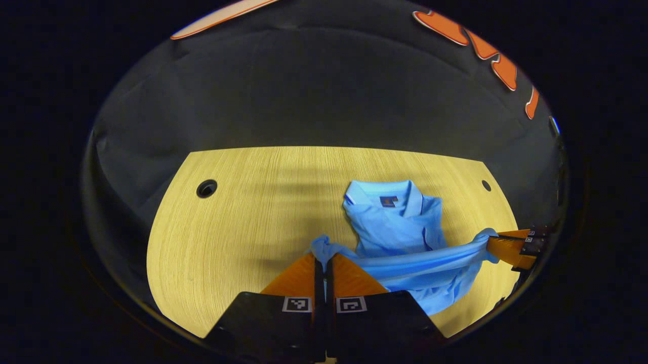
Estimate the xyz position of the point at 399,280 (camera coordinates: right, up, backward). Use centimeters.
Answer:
(11.1, -15.7, -18.1)

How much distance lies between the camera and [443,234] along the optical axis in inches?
9.90

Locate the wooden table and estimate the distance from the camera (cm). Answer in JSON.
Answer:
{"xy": [243, 228], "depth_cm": 26.1}

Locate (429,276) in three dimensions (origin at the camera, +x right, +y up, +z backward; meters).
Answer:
(0.170, -0.168, -0.180)

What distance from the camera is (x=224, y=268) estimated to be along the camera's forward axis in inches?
8.08

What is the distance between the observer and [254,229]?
0.858 feet

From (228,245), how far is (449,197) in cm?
51.4

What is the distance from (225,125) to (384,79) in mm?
332

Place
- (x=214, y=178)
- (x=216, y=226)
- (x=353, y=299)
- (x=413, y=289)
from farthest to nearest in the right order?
(x=214, y=178), (x=216, y=226), (x=413, y=289), (x=353, y=299)

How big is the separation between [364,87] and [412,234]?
315mm

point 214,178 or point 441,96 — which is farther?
point 214,178

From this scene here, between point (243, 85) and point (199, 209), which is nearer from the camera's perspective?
point (243, 85)

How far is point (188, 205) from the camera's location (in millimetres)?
273

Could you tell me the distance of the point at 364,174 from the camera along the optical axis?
36.4 cm

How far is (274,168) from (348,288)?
1.085 ft

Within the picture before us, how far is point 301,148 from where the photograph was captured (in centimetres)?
40.8

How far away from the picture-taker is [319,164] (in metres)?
0.376

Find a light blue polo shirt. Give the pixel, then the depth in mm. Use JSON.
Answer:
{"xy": [400, 228], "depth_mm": 267}

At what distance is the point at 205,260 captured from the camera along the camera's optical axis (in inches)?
8.15
